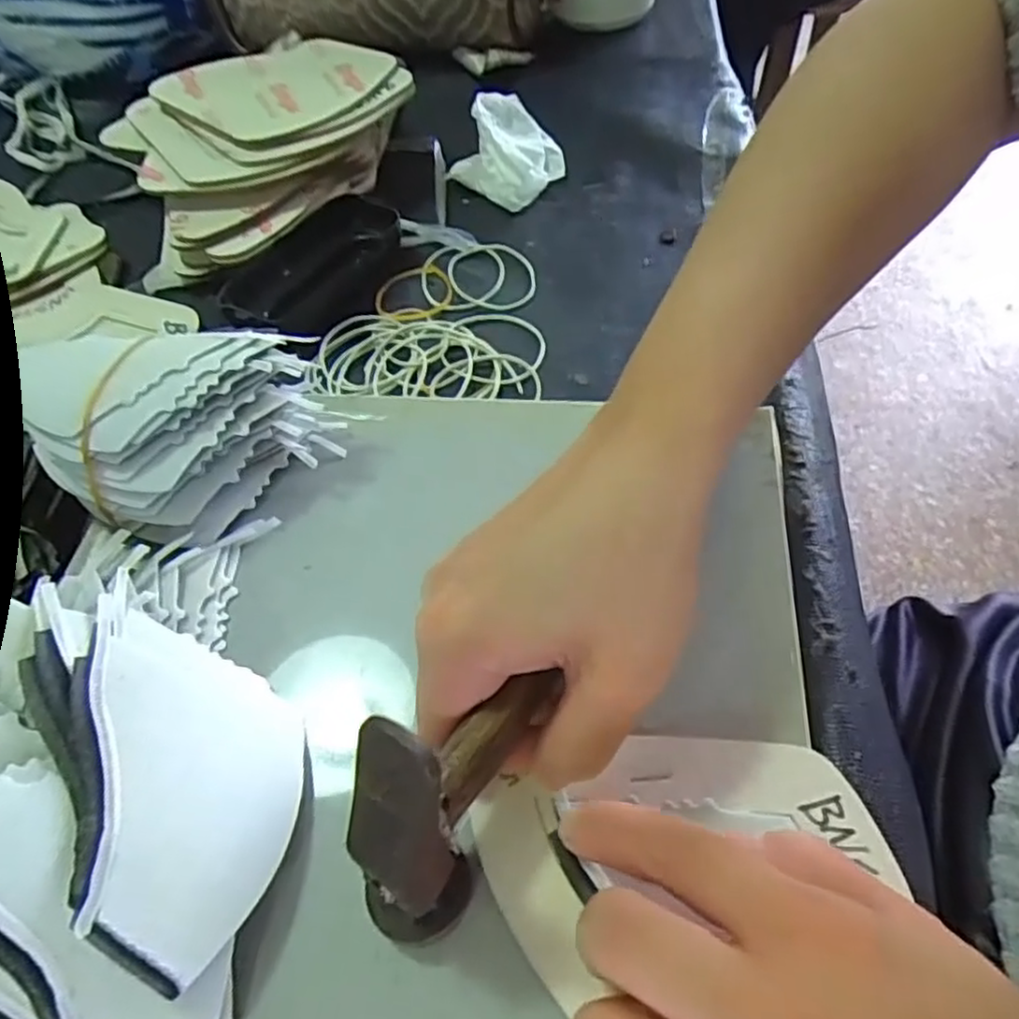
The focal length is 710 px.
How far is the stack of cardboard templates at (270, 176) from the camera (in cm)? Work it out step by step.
Opposite edges: (136, 180), (413, 94)
Real span: about 18.3 cm
Span in pixels = sqrt((413 - 136)^2 + (180 - 94)^2) = 290 px
Distance = focal length * real span / span in pixels = 710 * 18.3 / 290 = 44.8 cm
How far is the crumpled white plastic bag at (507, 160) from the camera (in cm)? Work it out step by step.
Opposite edges: (471, 114), (566, 167)
Real span: about 7.0 cm
Span in pixels = sqrt((566 - 471)^2 + (167 - 114)^2) = 109 px
Distance = focal length * real span / span in pixels = 710 * 7.0 / 109 = 45.6 cm
